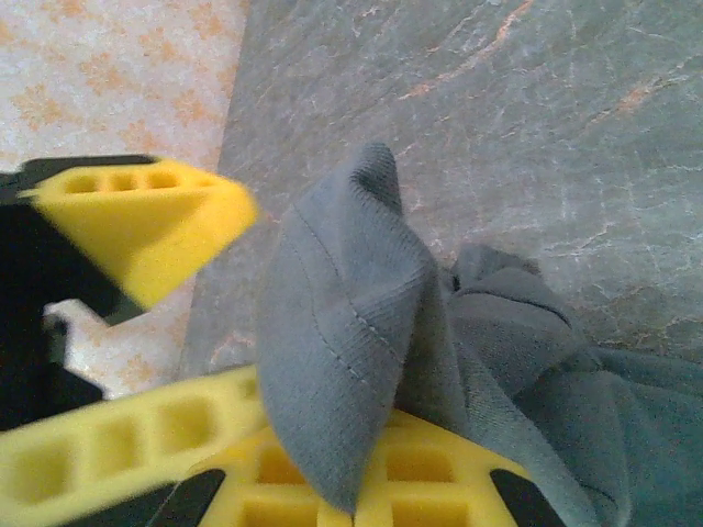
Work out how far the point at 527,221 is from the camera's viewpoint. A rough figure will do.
As far as I can tell, the point at 527,221 is 27 cm from the camera.
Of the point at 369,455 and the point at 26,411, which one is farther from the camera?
As for the point at 26,411 and the point at 369,455, the farther away is the point at 26,411.
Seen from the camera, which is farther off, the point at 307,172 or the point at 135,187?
Measured from the camera, the farther of the point at 307,172 and the point at 135,187 is the point at 307,172.
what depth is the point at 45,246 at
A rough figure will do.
Along the camera's viewing axis, the point at 45,246 is 13 cm out.
